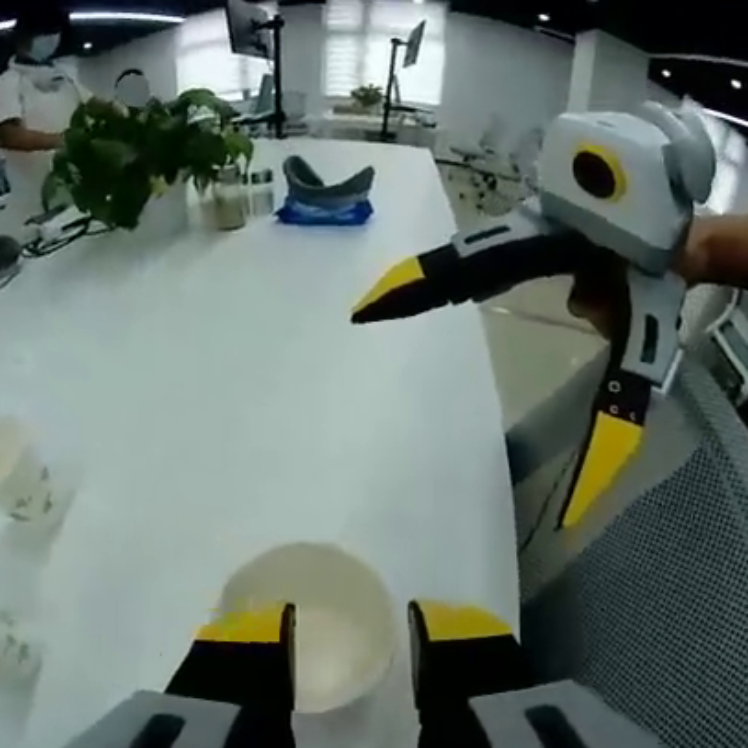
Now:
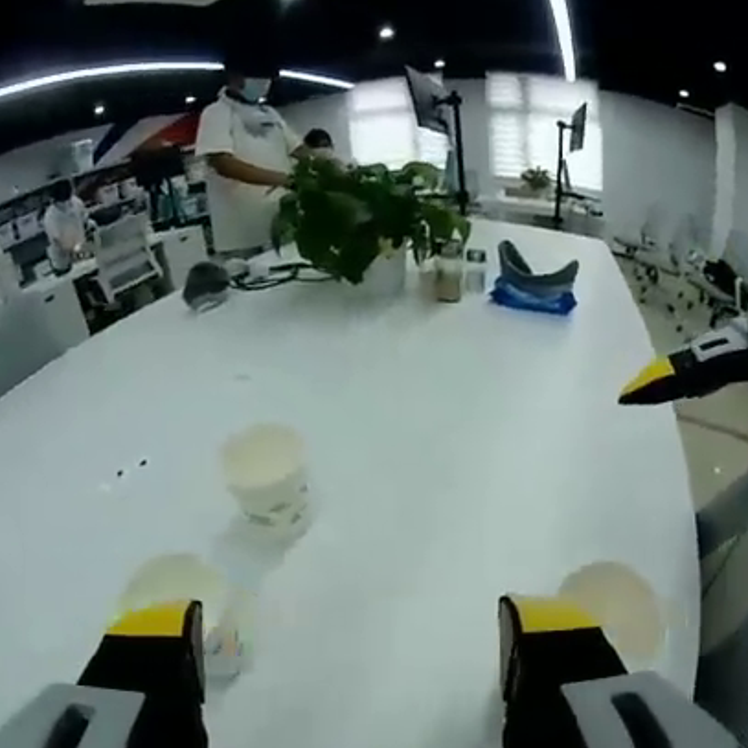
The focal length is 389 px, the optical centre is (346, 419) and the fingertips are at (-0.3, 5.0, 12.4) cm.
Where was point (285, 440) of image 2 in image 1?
[16, 429]
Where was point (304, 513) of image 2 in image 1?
[54, 501]
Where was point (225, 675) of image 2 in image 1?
[20, 684]
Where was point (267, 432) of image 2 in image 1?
out of view
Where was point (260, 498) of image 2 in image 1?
[2, 498]
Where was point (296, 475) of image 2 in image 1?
[25, 466]
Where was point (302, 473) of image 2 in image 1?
[33, 462]
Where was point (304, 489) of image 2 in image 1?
[45, 477]
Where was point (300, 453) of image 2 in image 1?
[24, 443]
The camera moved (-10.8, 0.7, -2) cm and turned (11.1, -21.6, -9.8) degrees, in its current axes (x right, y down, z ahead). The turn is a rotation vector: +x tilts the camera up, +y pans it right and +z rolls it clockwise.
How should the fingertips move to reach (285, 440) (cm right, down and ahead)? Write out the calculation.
Match in image 1: (16, 429)
Lens distortion: too large to triangulate
Depth by eye ≈ 31.1 cm
Right of the camera = (x - centre x) · depth / focal length = (285 - 346) · 31.1 / 389 = -4.9 cm
Down from the camera = (y - centre y) · depth / focal length = (440 - 419) · 31.1 / 389 = 1.7 cm
Offset = (right, down, depth) - fingertips = (-4.9, 1.7, 31.1) - (-0.3, 5.0, 12.4) = (-4.6, -3.3, 18.7) cm
Between the fingers? no
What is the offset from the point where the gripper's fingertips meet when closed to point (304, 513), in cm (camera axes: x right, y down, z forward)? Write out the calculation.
Match in image 1: (54, 501)
Lens distortion: too large to triangulate
Depth by eye ≈ 32.3 cm
Right of the camera ≈ -3.6 cm
Down from the camera ≈ 8.0 cm
Offset = (right, down, depth) - fingertips = (-3.6, 8.0, 32.3) - (-0.3, 5.0, 12.4) = (-3.3, 3.0, 19.9) cm
Between the fingers? no
